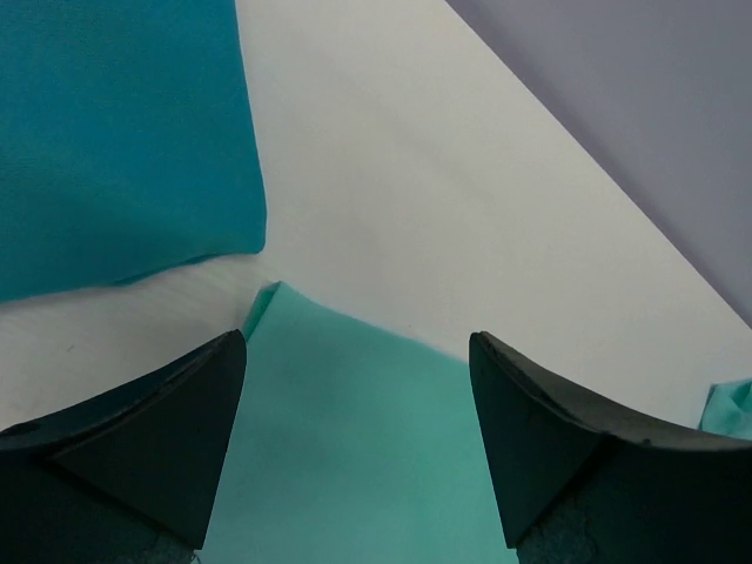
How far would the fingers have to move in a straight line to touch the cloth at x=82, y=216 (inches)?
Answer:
3.8in
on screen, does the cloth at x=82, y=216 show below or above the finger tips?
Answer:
above
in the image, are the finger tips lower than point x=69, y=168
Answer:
yes
